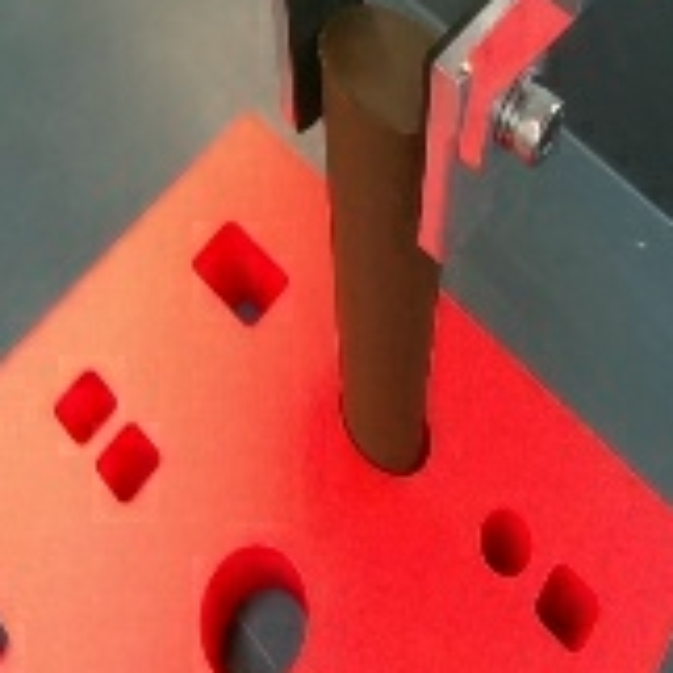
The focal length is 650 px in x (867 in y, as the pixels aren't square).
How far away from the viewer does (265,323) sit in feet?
0.841

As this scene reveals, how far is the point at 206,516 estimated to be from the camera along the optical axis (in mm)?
229

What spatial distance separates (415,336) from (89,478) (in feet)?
0.414

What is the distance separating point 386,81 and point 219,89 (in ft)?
0.831

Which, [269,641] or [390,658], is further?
[269,641]

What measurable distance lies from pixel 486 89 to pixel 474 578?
14.8 centimetres

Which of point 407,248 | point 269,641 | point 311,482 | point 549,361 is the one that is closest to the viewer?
point 407,248

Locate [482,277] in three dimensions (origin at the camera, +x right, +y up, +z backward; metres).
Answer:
(0.073, 0.022, -0.322)

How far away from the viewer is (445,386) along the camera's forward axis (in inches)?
9.74

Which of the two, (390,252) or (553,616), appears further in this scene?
(553,616)

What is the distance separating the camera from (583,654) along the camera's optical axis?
21.4cm

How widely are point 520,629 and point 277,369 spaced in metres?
0.109

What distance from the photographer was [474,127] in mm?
112

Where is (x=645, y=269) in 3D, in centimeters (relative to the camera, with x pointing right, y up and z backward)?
(15.6, 2.5, -32.5)

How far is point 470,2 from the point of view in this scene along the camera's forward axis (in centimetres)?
36.5

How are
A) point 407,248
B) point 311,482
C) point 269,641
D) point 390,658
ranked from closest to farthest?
1. point 407,248
2. point 390,658
3. point 311,482
4. point 269,641

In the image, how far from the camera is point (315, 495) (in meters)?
0.232

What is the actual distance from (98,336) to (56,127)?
0.146 meters

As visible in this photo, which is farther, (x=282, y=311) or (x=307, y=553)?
(x=282, y=311)

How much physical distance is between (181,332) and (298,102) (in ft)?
0.402

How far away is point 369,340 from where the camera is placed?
7.22 inches

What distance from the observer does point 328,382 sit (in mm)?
248

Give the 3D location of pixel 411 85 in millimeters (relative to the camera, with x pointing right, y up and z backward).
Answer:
(16, 39, -132)
